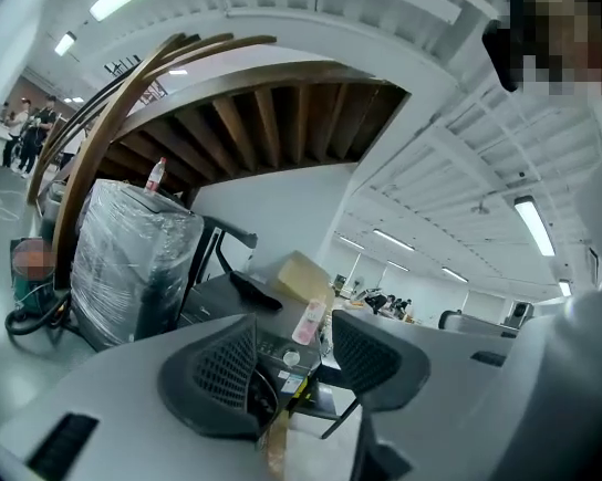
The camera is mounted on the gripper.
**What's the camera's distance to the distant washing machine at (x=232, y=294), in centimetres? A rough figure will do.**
Approximately 74 centimetres.

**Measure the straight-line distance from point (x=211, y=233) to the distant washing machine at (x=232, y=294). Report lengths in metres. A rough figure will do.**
Just about 0.89 metres.

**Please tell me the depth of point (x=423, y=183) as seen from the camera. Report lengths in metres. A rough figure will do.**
It's 1.90 metres away.

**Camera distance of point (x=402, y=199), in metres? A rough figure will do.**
Approximately 2.56 metres.

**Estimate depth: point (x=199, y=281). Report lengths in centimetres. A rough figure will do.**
The camera is 137 centimetres from point (x=199, y=281).

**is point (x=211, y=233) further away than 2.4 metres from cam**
no

